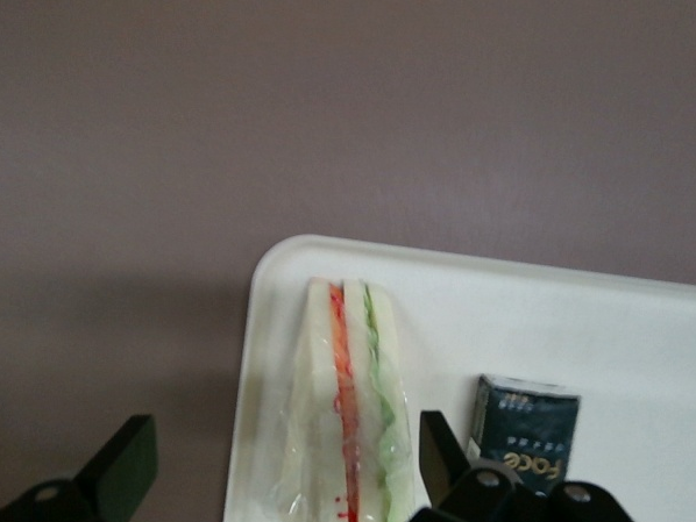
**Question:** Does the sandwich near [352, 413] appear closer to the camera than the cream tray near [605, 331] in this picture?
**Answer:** yes

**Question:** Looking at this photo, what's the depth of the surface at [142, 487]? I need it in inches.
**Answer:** The camera is 5.1 inches from the surface at [142, 487].

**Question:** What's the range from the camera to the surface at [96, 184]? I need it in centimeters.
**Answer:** About 28.0 centimeters from the camera.

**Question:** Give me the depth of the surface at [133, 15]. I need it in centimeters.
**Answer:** Approximately 28.0 centimeters.

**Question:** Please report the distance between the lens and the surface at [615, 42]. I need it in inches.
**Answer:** 11.1 inches or so.

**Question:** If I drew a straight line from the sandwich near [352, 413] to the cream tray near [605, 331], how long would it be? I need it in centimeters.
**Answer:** Roughly 17.8 centimeters in a straight line.

